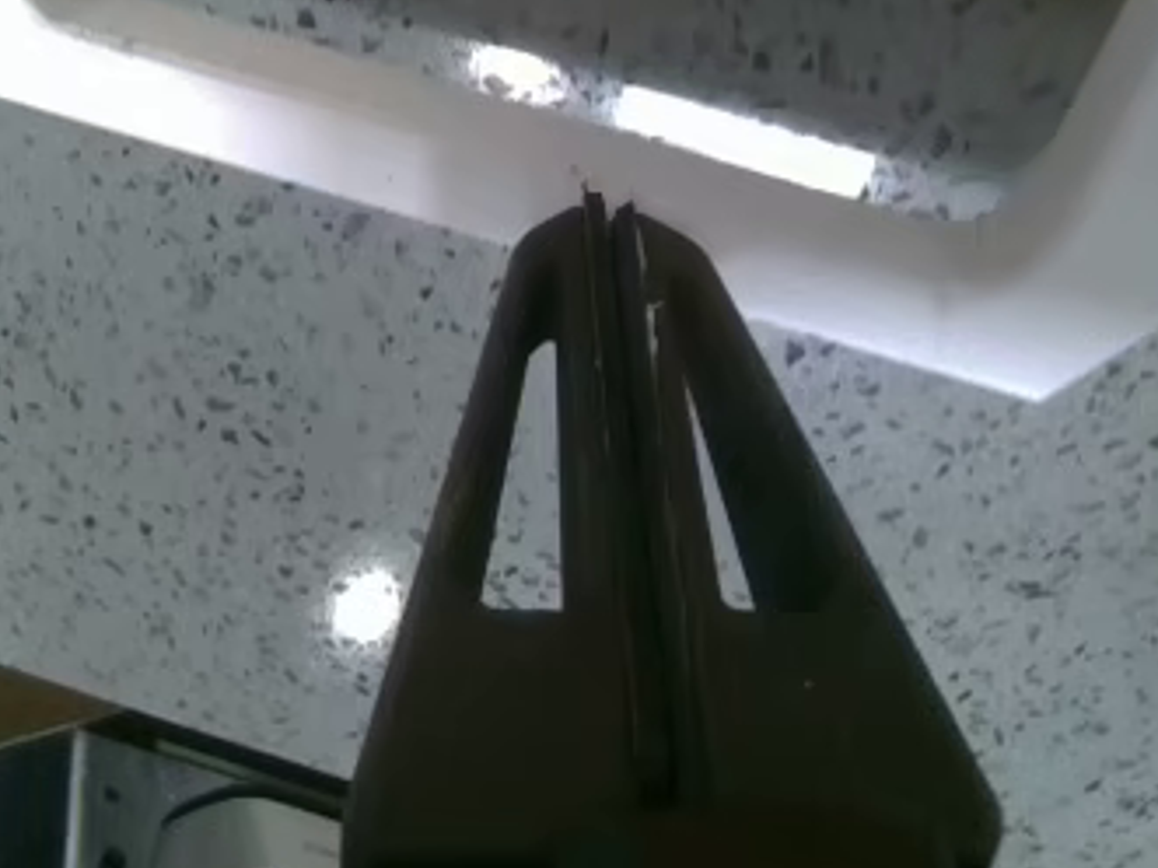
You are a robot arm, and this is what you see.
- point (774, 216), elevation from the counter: 2cm.
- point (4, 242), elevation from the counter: 0cm.
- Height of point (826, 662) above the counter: 10cm.
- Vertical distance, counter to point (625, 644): 10cm.
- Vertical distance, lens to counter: 15cm.
